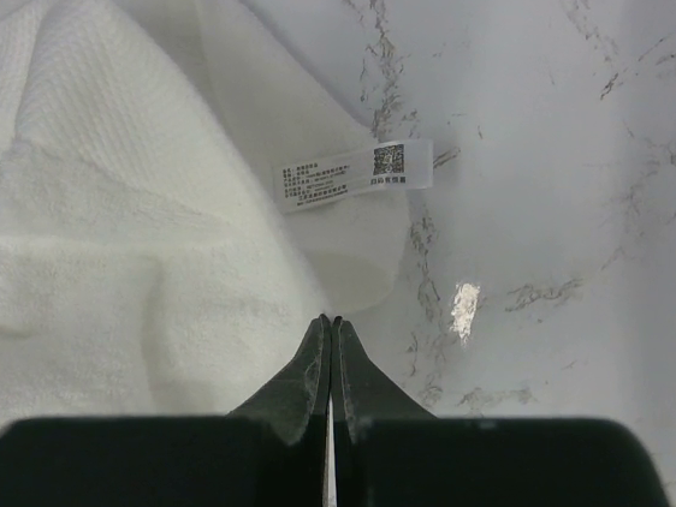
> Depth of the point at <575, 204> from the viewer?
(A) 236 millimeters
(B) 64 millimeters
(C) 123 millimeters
A
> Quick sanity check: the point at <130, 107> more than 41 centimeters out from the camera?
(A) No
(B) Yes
A
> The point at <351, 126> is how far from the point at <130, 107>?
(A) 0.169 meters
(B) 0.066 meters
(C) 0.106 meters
C
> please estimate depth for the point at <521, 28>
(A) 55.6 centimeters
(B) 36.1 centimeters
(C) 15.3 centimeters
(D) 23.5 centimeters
D
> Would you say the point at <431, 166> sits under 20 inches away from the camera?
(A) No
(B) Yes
B
